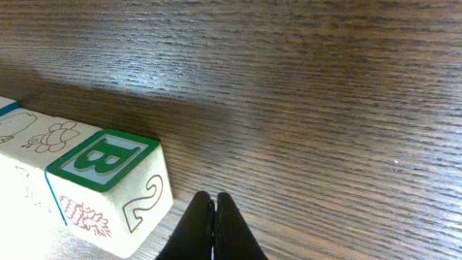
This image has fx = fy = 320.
1. Does the block at (x=107, y=177) measure less than 0.018m from side to side?
A. Yes
B. No
B. No
2. From this vantage point, how far off is the block at (x=107, y=177)?
A. 0.103m
B. 0.049m
A. 0.103m
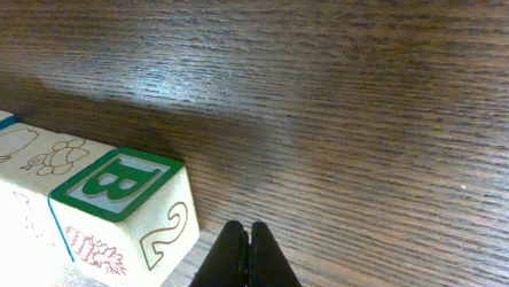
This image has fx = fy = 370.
3. From this vantage point, how far off is the block at (x=124, y=211)?
A. 0.100m
B. 0.055m
A. 0.100m
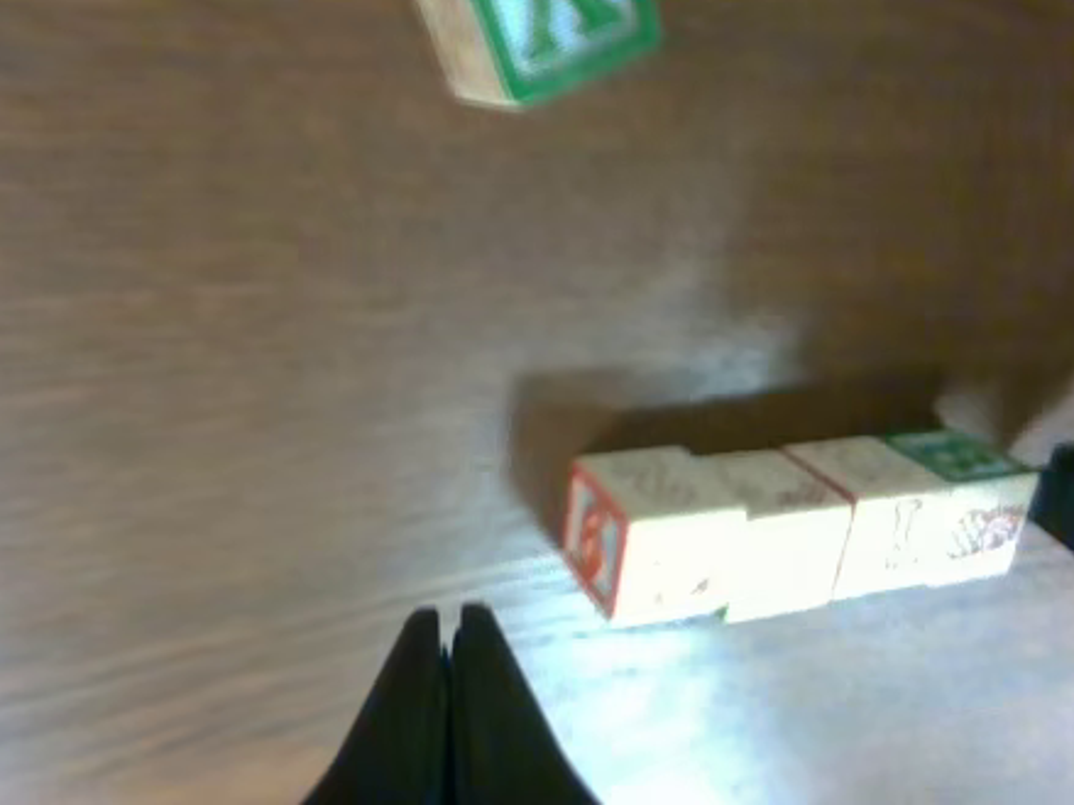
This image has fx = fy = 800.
4. From this vantage point, how far off is the block at (x=654, y=522)?
A. 0.104m
B. 0.171m
C. 0.063m
B. 0.171m
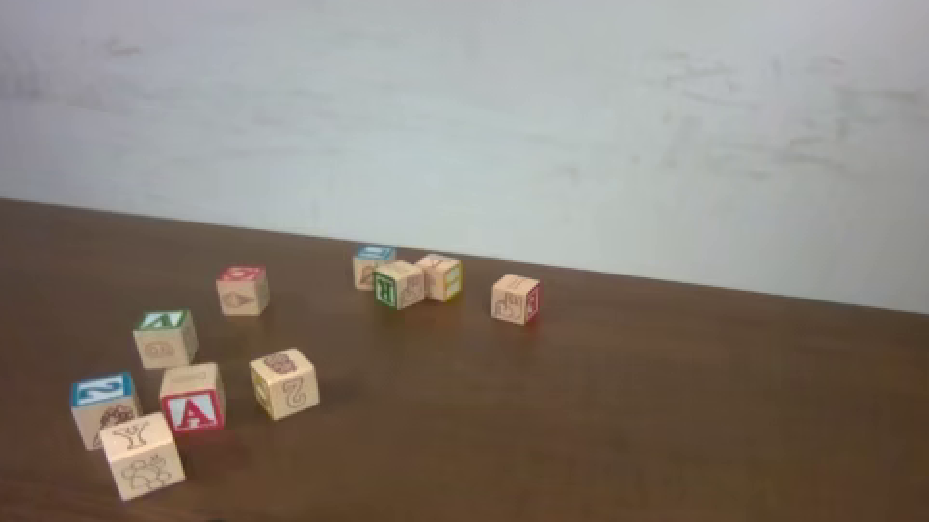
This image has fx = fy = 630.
5. From this vantage point, how far off is the plain-faced block at (x=284, y=370)?
A. 0.640m
B. 0.238m
C. 0.390m
C. 0.390m
